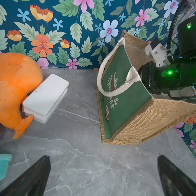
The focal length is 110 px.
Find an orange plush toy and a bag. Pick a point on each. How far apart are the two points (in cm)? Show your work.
Orange plush toy: pixel (11, 85), depth: about 28.0 cm
Bag: pixel (123, 104), depth: about 27.6 cm
Gap across the image: about 28.8 cm
Depth gap = 28.0 - 27.6 = 0.4 cm
Straight-line distance = sqrt(gap across the image^2 + depth gap^2) = sqrt(28.8^2 + 0.4^2) = 28.8 cm
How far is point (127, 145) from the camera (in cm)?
40.1
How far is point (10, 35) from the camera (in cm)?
34.0
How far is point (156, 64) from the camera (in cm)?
28.0
